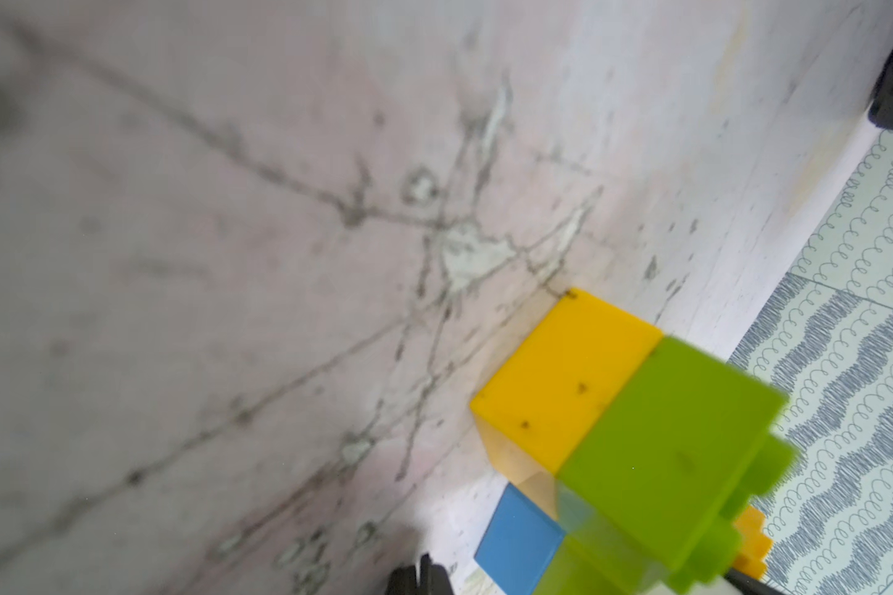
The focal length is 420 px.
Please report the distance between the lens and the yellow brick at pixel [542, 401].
7.4 cm
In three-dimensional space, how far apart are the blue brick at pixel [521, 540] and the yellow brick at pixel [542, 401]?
6.0 cm
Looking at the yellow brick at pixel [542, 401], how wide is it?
1.9 cm
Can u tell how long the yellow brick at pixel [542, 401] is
3.2 cm
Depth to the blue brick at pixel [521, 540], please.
11.8 cm
